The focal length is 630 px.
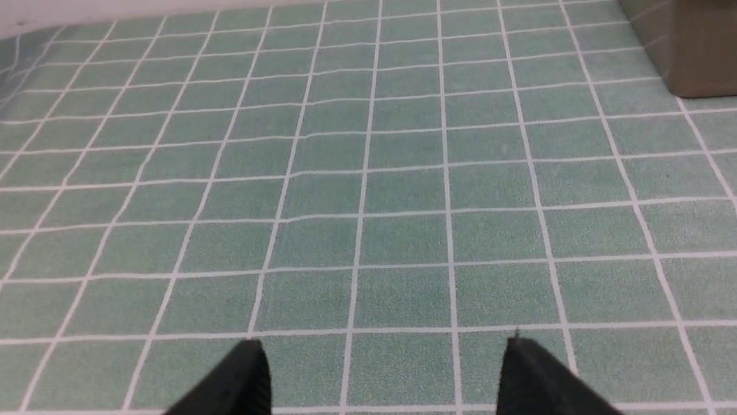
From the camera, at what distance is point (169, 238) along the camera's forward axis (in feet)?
1.105

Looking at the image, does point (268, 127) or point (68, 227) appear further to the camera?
point (268, 127)

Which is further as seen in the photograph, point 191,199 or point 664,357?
point 191,199

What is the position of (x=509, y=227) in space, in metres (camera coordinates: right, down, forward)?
(0.071, 0.010, 0.319)

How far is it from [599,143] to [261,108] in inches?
8.45

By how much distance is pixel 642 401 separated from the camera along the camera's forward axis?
0.792 ft

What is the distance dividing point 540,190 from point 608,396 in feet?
0.407

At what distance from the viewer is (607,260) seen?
0.296 meters

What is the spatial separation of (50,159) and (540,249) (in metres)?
0.304

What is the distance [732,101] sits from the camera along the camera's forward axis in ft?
1.246

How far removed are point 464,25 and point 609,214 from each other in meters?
0.224

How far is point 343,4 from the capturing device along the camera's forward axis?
532 millimetres

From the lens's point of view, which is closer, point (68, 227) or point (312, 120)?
point (68, 227)

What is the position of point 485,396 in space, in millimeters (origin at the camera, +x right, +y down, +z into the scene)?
(47, 75, 249)

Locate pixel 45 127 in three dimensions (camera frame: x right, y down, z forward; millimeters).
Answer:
(-219, -54, 432)

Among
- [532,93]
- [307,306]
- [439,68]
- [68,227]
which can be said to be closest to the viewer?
[307,306]

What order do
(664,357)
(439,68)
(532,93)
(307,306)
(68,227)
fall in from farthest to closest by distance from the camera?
(439,68)
(532,93)
(68,227)
(307,306)
(664,357)

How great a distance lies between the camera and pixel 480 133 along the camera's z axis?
381mm

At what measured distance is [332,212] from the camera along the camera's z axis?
34.0 centimetres

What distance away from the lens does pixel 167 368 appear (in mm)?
274

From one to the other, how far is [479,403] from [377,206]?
0.128m

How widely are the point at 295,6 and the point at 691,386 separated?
1.380 feet

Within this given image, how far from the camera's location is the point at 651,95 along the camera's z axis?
393 millimetres
